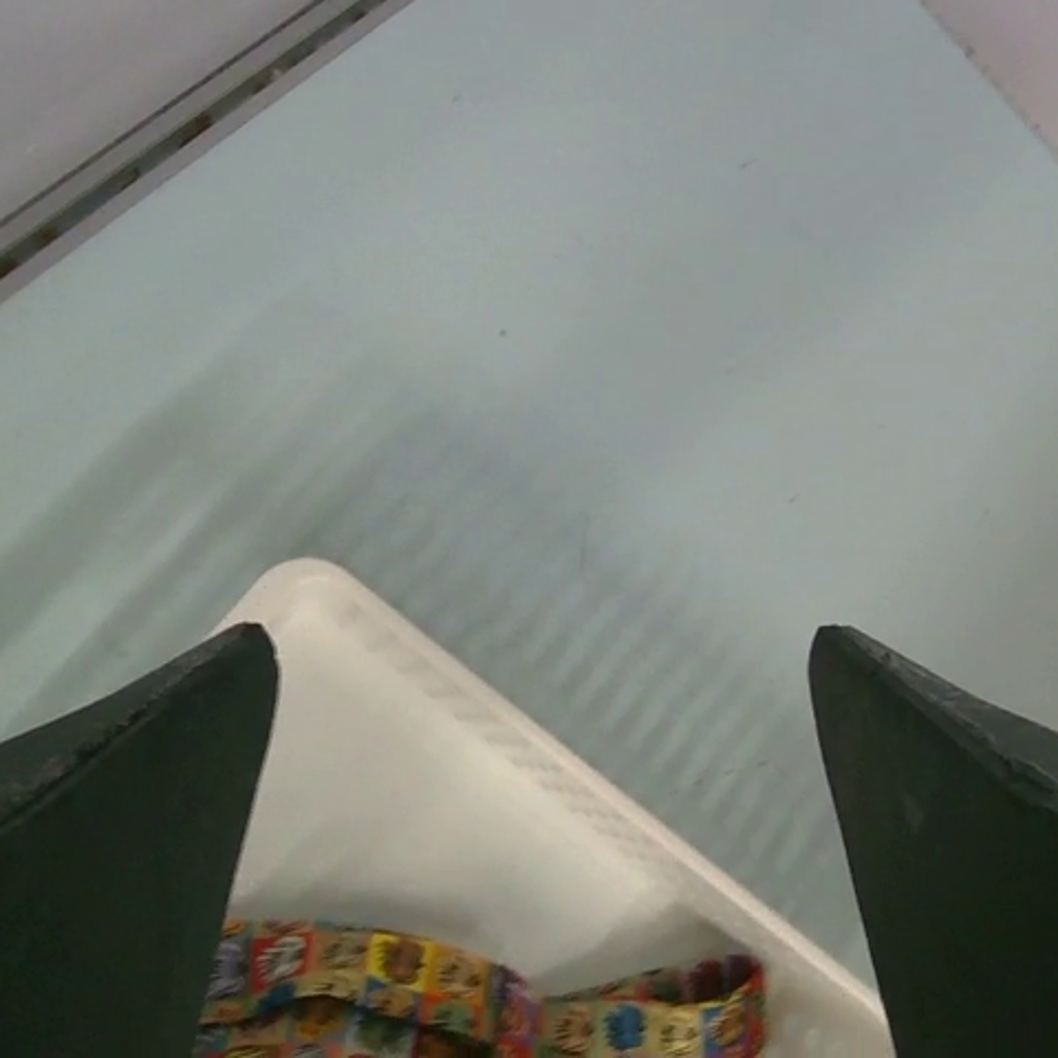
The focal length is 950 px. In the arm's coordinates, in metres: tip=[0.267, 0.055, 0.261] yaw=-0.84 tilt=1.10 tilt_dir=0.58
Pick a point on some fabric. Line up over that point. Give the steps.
Fabric: pixel (325, 990)
Where the gripper would land: (359, 689)
Error right in the image ≈ -0.012 m
Error up in the image ≈ -0.106 m
Image right, in the arm's axes = (cos(yaw), sin(yaw)) = (cos(-0.84), sin(-0.84)) = (0.667, -0.745)
Image up, in the arm's axes = (-sin(yaw), cos(yaw)) = (0.745, 0.667)
Move = error right * image right + error up * image up = -0.012 * (0.667, -0.745) + (-0.106) * (0.745, 0.667) = (-0.087, -0.062) m
New position = tip + move = (0.267, 0.055) + (-0.087, -0.062) = (0.180, -0.007) m
Length of the move = sqrt((-0.087)^2 + (-0.062)^2) = 0.107 m
Lined up to begin with (within 0.02 m)? 0.107 >= 0.02, so no
